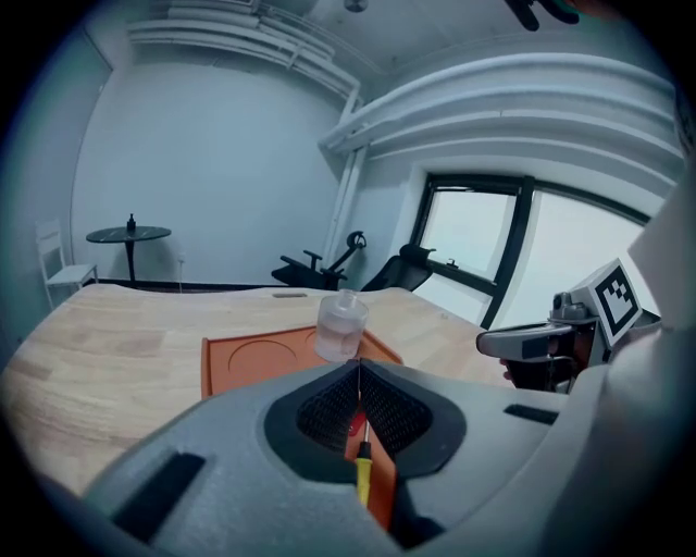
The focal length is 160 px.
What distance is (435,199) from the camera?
1414 mm

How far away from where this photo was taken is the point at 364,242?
1536 millimetres

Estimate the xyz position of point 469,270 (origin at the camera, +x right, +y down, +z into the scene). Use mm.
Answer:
(965, -71, 1188)

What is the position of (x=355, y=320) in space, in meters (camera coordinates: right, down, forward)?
(0.004, 0.049, 0.189)

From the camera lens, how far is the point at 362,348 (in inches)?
9.61

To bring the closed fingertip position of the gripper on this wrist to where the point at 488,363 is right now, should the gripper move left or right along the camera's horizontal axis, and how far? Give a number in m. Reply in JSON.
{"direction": "right", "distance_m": 0.398}

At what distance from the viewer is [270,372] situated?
157 mm

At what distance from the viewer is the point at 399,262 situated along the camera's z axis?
1311mm

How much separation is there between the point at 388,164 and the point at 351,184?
1.440 feet

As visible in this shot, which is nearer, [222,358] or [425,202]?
[222,358]

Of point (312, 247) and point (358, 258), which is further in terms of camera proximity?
point (312, 247)

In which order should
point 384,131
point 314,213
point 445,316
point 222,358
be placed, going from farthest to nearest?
point 314,213 > point 384,131 > point 445,316 > point 222,358

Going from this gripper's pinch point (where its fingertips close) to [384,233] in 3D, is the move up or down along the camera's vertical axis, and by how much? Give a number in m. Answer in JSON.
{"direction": "up", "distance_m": 0.485}

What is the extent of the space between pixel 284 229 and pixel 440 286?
1.783 metres

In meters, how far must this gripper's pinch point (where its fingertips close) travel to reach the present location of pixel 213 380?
0.153

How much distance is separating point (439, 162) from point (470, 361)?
149.2 centimetres

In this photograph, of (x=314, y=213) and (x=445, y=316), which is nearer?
(x=445, y=316)

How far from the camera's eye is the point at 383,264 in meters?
1.503

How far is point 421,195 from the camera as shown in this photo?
1424mm

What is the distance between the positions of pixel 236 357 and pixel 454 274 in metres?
1.482

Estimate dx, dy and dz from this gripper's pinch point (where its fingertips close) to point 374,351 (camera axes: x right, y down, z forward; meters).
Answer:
(0.027, 0.061, 0.133)

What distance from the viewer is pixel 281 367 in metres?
0.170

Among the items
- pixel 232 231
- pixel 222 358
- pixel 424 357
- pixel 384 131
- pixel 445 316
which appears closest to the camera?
pixel 222 358

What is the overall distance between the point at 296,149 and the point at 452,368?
226.4cm

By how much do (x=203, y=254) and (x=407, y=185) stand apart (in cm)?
215.6

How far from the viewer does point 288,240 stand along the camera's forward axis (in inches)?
74.76

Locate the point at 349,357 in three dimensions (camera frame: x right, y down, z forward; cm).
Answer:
(-0.3, 10.6, 20.9)
